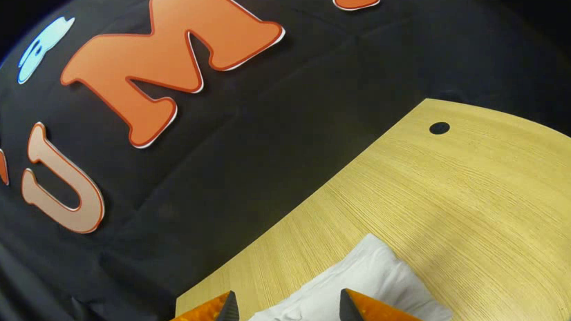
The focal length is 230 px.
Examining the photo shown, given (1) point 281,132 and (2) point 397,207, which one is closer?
(2) point 397,207

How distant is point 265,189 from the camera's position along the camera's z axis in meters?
0.501

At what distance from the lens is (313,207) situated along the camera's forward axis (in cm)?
52.2

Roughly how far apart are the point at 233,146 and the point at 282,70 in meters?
0.199

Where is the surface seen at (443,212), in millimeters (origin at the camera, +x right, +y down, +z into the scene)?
(265, 84, 290)

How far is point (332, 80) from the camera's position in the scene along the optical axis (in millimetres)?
440

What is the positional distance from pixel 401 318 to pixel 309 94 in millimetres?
439

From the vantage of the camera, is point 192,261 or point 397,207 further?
point 192,261

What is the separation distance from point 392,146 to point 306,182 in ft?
0.793

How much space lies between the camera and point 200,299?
0.497 m

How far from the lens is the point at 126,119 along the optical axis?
333 millimetres

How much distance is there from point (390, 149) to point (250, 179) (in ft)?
1.136

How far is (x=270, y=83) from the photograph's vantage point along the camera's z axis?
403 mm

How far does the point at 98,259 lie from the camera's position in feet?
1.383

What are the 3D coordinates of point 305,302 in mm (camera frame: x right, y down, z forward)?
(35, 267, 298)

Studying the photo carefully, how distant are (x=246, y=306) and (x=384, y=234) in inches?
13.72

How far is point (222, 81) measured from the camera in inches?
14.64

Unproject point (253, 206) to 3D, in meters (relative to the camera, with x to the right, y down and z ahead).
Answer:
(-0.077, 0.124, 0.511)

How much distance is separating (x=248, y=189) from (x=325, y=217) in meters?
0.188

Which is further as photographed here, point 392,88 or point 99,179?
point 392,88

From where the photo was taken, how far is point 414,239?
11.48 inches

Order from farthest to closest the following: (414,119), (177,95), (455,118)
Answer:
1. (414,119)
2. (455,118)
3. (177,95)

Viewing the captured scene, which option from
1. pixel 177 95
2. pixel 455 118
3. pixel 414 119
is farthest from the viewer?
pixel 414 119
